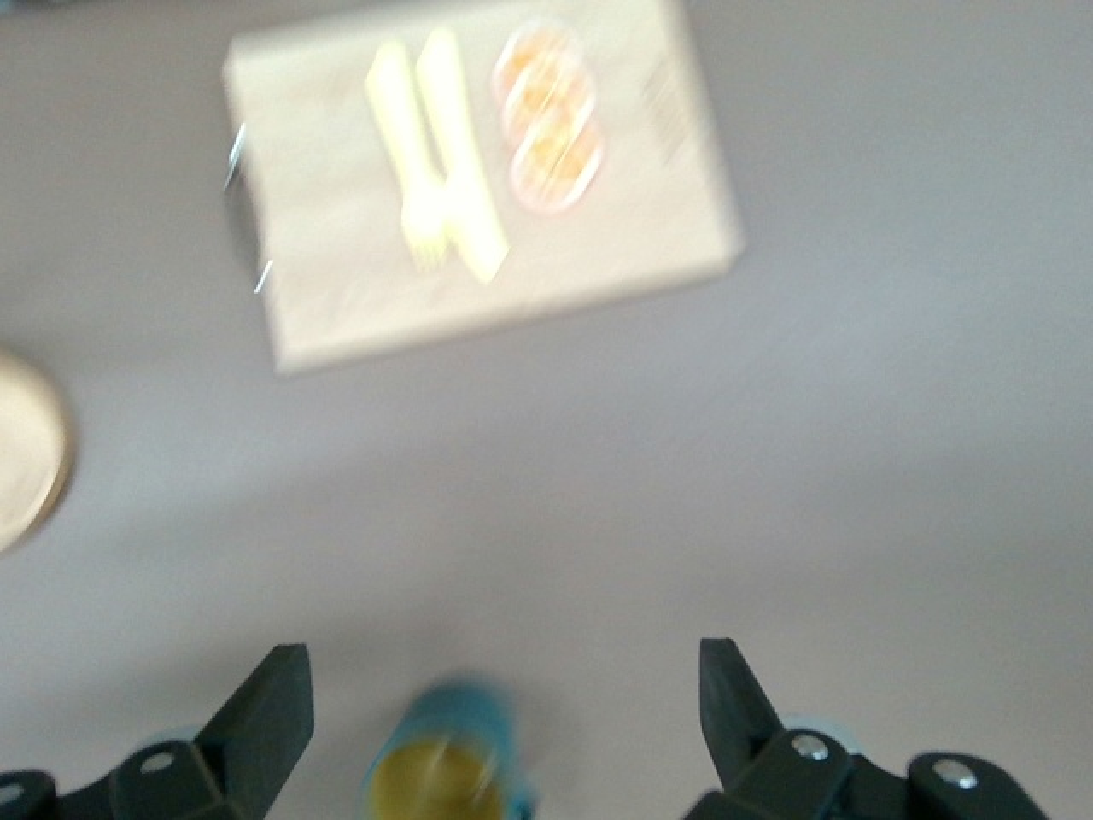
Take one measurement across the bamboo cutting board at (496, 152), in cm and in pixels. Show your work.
Actual size ≈ 35.0 cm
Opposite edges: (256, 206), (708, 106)
Size in the image = √((708 - 256)² + (206 - 106)²) = 463 px
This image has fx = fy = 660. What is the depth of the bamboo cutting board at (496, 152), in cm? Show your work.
Distance from the camera = focal length × actual size / size in the image = 660 × 35.0 / 463 = 49.9 cm
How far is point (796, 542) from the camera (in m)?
0.47
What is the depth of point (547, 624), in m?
0.47
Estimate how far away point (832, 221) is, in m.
0.49
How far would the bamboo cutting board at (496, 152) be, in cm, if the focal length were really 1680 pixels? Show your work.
Distance from the camera = focal length × actual size / size in the image = 1680 × 35.0 / 463 = 127.0 cm
